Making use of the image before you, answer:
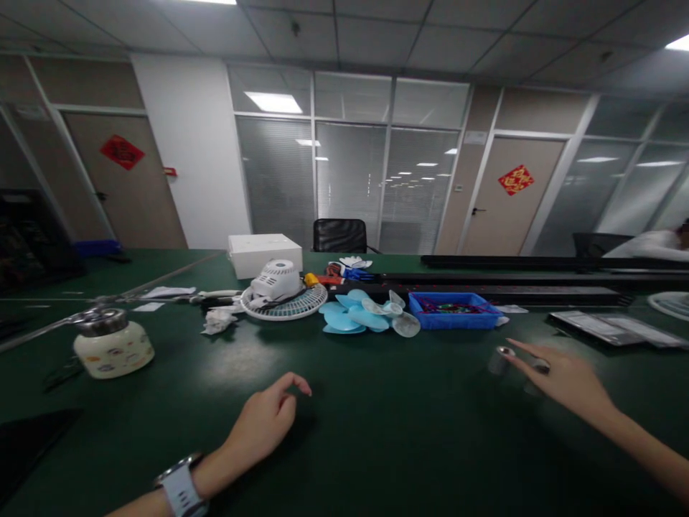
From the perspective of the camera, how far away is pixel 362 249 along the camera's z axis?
1942mm

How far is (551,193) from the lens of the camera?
9.786 ft

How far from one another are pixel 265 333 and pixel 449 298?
0.484 m

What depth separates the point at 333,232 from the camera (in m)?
1.844

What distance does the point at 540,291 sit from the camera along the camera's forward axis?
0.664m

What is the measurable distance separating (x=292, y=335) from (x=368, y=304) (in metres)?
0.189

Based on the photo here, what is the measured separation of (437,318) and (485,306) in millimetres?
157

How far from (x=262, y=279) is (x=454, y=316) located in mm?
461

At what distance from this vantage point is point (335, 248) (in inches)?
71.93

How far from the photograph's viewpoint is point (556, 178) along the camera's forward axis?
2.797 m

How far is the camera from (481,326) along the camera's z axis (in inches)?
20.26

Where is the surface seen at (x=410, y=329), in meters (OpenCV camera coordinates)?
(0.151, 0.216, 0.500)

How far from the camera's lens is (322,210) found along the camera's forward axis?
371.1cm

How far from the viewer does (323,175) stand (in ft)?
10.355

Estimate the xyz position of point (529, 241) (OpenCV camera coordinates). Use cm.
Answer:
(295.0, -36.9, 335.9)

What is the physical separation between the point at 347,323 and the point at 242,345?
218 millimetres

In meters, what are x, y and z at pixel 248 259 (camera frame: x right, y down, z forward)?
(-0.323, 0.005, 0.798)

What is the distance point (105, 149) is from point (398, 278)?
4436mm
